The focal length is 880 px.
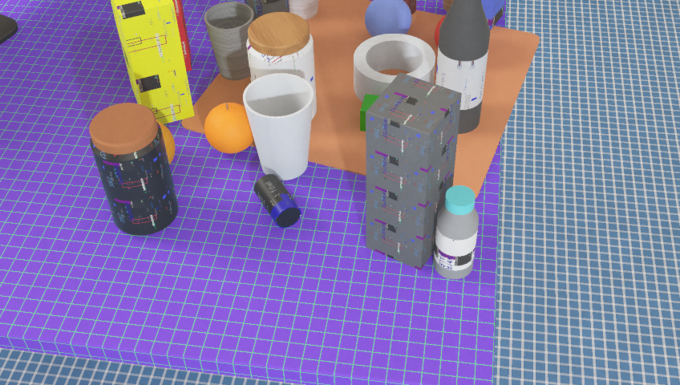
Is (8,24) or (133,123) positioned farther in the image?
(8,24)

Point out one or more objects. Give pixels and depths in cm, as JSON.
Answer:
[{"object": "box", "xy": [409, 166], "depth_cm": 86.7}, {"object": "battery", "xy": [277, 200], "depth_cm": 100.3}]

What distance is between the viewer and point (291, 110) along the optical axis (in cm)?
106.6

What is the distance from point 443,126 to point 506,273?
3.246 ft

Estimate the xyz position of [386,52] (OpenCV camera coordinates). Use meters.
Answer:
(0.063, -0.191, 1.196)

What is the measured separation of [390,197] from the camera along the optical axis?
913mm

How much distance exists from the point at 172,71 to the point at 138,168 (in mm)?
204

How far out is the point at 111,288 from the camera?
961mm

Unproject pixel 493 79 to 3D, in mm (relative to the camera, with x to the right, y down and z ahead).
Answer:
(209, -154, 1196)

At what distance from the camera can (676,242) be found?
1833 millimetres

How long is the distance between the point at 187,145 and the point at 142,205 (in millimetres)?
167

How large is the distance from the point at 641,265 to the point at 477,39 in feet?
3.129

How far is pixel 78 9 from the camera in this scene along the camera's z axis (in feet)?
4.410

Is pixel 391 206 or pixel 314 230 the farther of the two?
pixel 314 230

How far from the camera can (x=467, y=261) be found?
94.2cm

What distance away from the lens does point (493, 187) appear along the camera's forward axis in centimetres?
105.5

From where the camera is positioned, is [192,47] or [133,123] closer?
[133,123]

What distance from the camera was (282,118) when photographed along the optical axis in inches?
38.69
